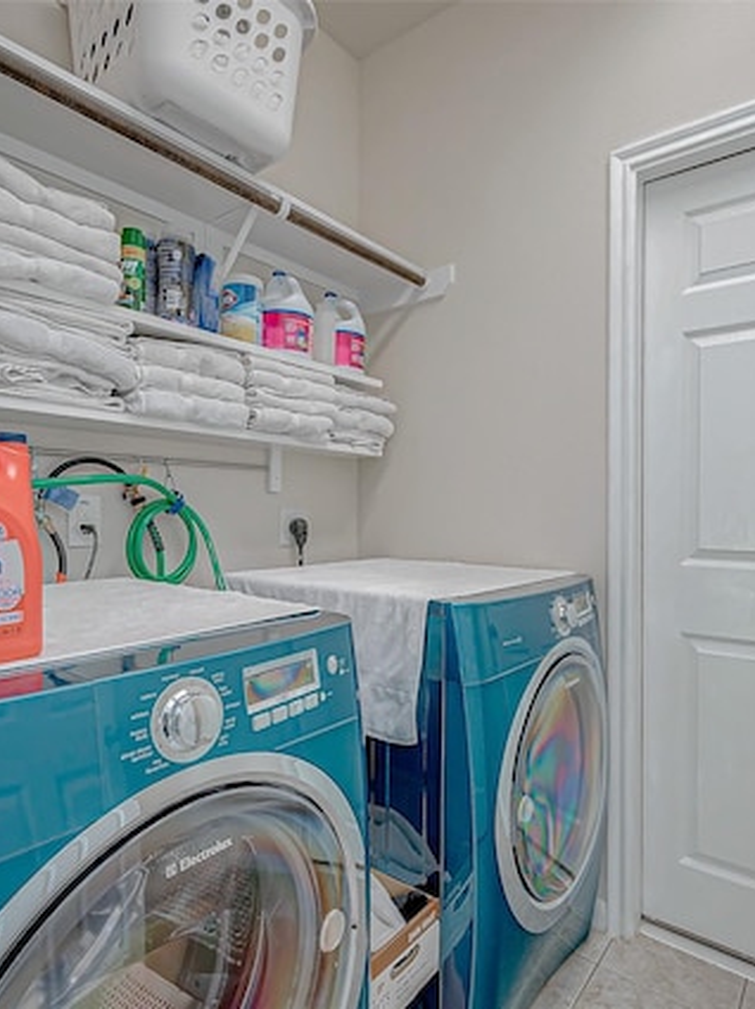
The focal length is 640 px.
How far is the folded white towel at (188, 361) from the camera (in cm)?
151.2
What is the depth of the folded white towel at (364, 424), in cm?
206.2
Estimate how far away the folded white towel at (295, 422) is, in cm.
171.6
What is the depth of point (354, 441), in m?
2.061
